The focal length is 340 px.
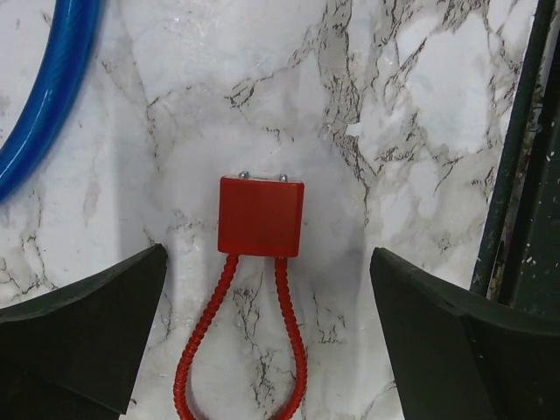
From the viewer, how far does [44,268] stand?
0.149 metres

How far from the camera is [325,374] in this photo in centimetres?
17.5

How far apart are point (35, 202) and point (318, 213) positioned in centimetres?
12.2

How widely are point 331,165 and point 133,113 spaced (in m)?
0.086

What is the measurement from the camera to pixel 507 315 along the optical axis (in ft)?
0.255

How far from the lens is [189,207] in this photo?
0.150 m

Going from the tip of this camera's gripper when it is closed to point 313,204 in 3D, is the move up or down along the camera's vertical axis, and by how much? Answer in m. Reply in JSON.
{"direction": "up", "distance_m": 0.023}

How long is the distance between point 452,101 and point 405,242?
0.067m

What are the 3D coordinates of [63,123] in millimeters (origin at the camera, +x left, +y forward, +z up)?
(89, 137, 37)

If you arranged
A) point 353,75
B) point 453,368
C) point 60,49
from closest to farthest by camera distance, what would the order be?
point 453,368
point 60,49
point 353,75

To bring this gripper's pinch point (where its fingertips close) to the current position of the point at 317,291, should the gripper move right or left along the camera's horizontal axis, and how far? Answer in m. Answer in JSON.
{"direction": "right", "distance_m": 0.023}

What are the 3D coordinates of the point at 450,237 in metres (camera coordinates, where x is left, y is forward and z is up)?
(-0.082, 0.166, -0.011)

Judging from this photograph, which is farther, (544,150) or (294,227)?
(544,150)

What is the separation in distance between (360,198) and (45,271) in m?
0.144

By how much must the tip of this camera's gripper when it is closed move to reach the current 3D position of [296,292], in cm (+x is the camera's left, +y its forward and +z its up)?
(-1.3, 1.5, -1.9)

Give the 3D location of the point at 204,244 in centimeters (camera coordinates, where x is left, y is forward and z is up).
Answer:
(3.5, 15.5, -1.4)

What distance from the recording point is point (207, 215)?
0.499 feet

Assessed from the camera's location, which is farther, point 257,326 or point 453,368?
point 257,326

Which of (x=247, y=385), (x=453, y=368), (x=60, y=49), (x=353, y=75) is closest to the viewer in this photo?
(x=453, y=368)

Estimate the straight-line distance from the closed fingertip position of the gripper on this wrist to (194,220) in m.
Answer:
0.036

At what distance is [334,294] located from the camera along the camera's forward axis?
0.166 metres

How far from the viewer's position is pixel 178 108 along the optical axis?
14.2 cm

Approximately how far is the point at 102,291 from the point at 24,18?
0.367ft

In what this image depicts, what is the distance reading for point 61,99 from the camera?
0.130 metres

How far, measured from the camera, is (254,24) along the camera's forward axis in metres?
0.138

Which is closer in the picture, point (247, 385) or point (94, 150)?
point (94, 150)

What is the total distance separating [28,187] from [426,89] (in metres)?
0.176
